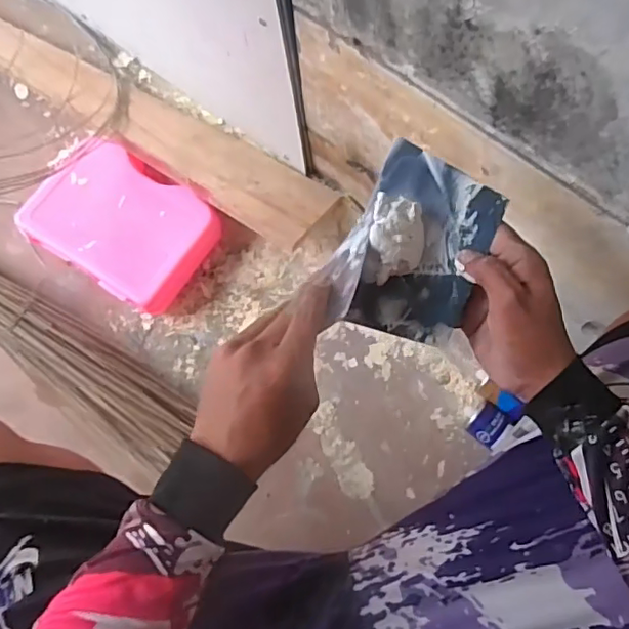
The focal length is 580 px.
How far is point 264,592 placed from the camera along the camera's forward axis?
0.44m

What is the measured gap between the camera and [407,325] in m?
0.44

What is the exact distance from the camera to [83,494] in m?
0.49

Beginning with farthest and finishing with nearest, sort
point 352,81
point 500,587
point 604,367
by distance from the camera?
point 352,81 > point 604,367 > point 500,587

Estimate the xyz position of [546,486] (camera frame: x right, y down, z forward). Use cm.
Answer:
(18.1, 13.3, 43.0)

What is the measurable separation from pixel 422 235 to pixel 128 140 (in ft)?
1.65

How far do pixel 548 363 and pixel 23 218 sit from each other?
0.67 metres

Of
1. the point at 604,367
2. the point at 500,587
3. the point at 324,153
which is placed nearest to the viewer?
the point at 500,587

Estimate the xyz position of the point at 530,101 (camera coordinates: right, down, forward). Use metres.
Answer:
(0.157, -0.152, 0.404)

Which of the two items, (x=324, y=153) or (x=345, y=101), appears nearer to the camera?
(x=345, y=101)

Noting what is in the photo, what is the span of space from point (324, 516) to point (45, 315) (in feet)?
1.40

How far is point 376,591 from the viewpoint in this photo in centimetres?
42.2

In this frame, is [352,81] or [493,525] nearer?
[493,525]

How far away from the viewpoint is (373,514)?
0.72 metres

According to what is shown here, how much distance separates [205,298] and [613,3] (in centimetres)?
59.9

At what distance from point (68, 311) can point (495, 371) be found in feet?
1.87

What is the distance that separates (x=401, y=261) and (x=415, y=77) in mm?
164

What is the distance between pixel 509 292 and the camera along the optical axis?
1.272 ft

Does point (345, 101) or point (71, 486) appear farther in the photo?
point (345, 101)

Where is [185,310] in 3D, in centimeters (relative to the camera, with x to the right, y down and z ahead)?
(-16.3, -0.3, 79.0)

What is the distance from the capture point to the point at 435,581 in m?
0.42

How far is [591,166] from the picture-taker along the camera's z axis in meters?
0.42

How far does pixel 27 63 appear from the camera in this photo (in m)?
0.84
